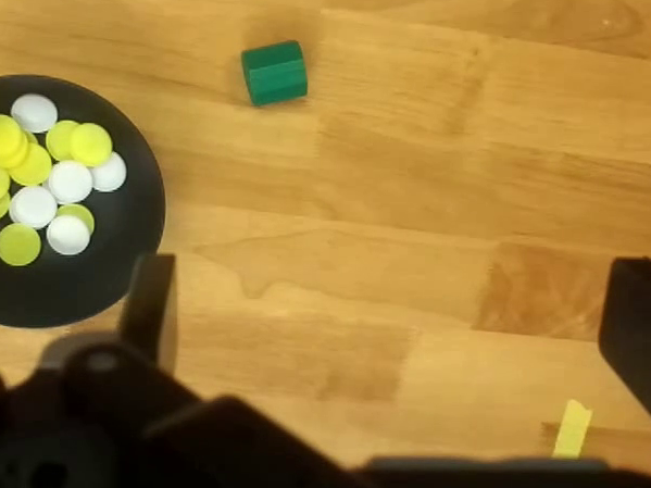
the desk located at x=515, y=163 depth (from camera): 24.2 inches
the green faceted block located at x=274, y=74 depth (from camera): 20.3 inches
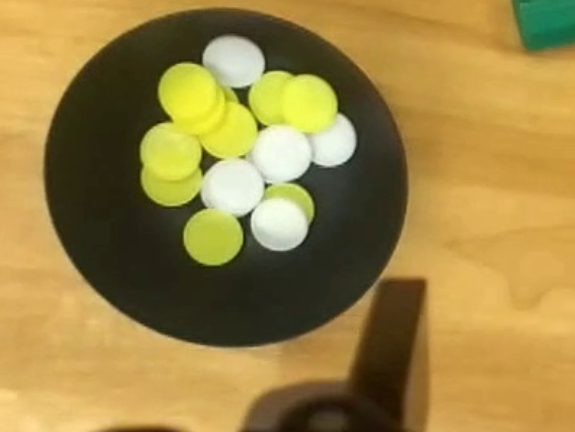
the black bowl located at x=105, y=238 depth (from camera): 22.1 inches
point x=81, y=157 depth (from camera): 21.7 inches
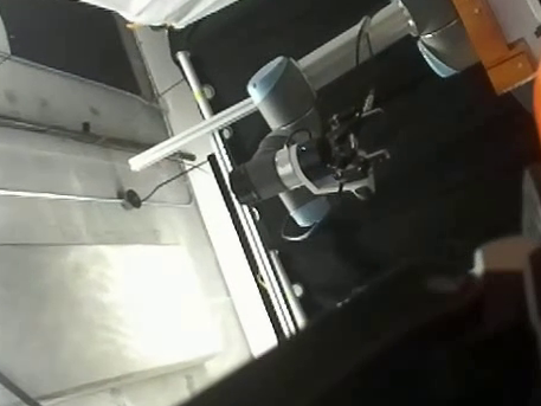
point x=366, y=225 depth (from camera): 105.7 inches
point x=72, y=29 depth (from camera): 195.5 inches
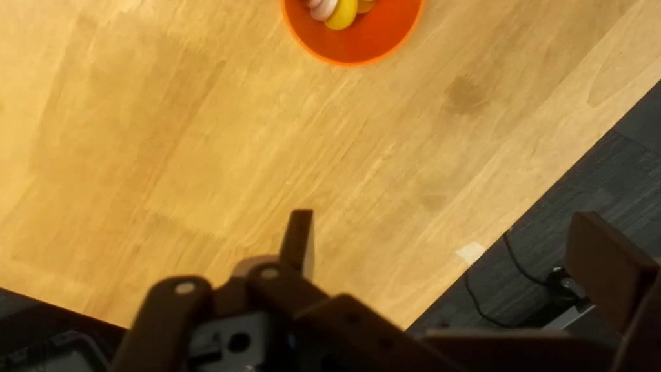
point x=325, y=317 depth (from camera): 3.6 inches
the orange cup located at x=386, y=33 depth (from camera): 10.8 inches
